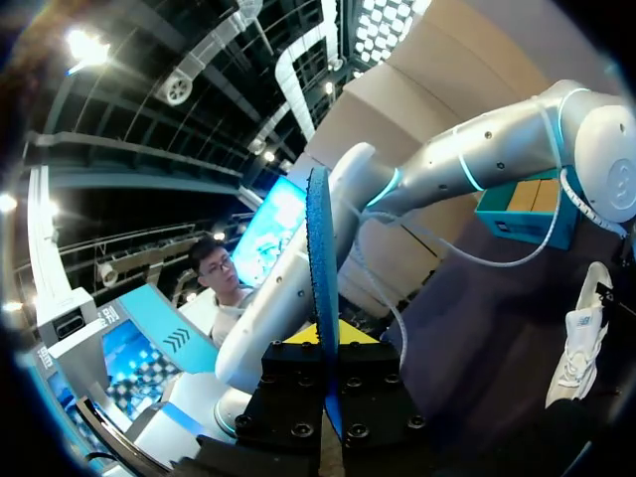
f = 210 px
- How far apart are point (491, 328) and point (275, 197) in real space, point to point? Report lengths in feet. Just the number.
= 5.4
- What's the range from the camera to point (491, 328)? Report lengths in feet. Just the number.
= 1.4
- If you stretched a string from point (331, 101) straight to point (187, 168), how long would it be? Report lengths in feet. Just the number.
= 18.6
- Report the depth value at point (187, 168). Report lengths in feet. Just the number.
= 17.7
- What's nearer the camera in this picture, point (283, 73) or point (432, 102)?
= point (432, 102)
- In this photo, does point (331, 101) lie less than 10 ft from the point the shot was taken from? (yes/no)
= No.
